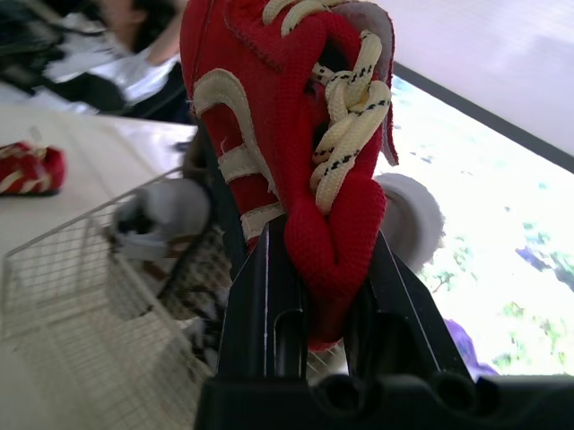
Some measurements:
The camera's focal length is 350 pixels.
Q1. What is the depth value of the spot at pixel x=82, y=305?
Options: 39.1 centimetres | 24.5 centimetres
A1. 39.1 centimetres

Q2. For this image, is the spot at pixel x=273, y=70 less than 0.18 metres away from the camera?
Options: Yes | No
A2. Yes

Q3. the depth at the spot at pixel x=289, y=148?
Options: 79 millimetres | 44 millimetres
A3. 79 millimetres

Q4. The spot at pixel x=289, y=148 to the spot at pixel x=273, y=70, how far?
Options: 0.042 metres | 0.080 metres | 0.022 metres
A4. 0.022 metres

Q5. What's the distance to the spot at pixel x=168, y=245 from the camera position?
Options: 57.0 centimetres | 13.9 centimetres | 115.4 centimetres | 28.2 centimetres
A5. 28.2 centimetres

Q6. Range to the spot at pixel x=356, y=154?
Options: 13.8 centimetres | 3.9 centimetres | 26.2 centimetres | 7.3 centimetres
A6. 7.3 centimetres

